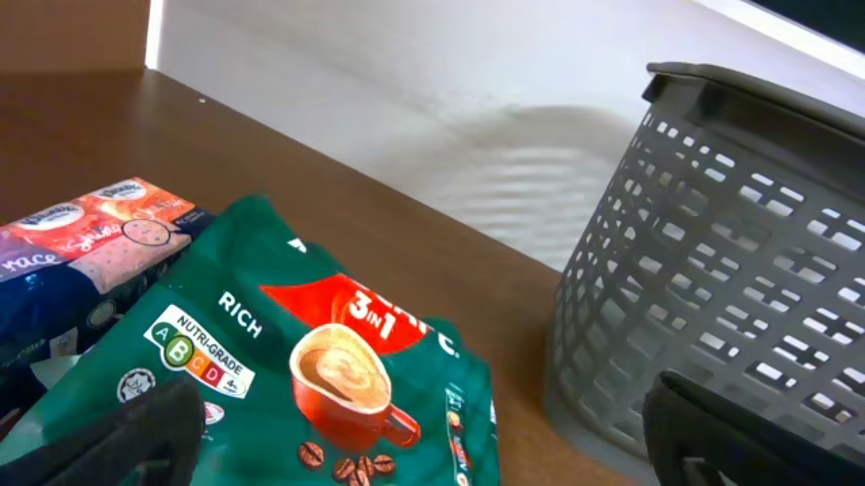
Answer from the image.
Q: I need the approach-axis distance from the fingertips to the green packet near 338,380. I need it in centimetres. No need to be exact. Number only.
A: 9
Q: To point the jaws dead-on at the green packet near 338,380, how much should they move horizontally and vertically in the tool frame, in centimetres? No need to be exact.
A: left 5 and down 8
